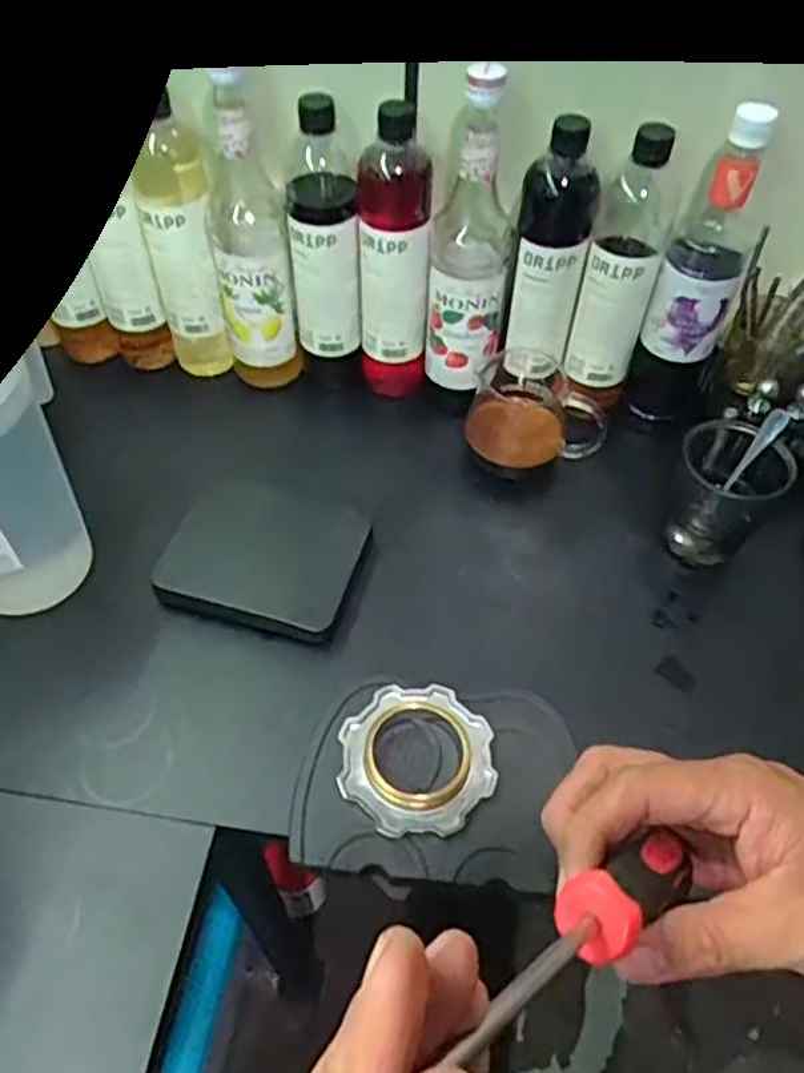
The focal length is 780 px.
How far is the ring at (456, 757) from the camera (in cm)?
56.3
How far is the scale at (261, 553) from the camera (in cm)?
65.7
